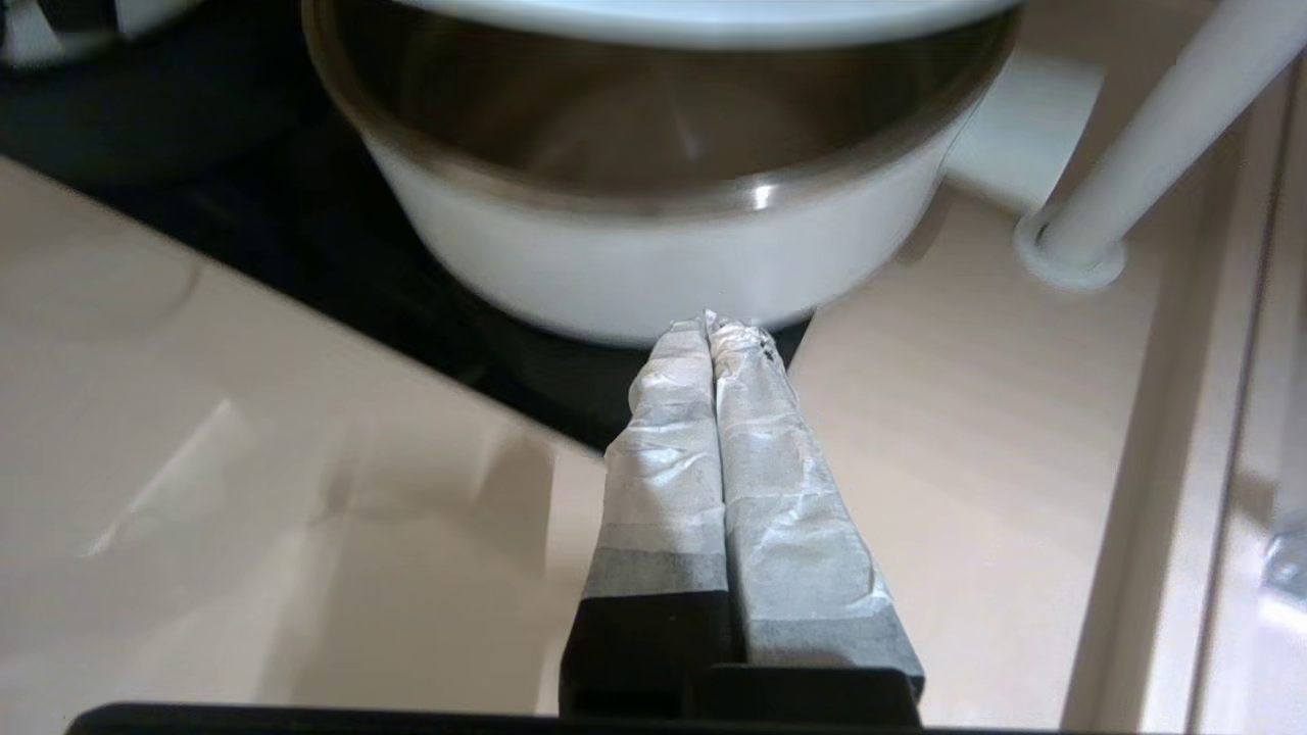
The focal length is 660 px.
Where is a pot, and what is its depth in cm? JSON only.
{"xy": [646, 164], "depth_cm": 38.8}
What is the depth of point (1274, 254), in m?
0.333
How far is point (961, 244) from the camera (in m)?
0.362
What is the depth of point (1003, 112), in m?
0.265
